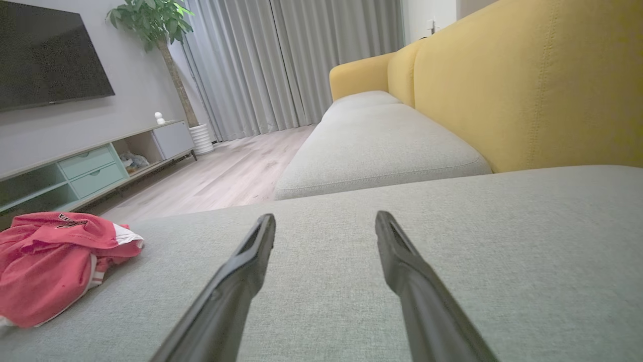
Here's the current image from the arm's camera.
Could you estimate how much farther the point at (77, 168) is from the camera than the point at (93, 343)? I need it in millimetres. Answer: Approx. 1488 mm
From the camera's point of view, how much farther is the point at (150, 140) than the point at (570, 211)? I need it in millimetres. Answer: Approx. 2153 mm
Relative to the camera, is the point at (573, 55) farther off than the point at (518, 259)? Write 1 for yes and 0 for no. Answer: 1
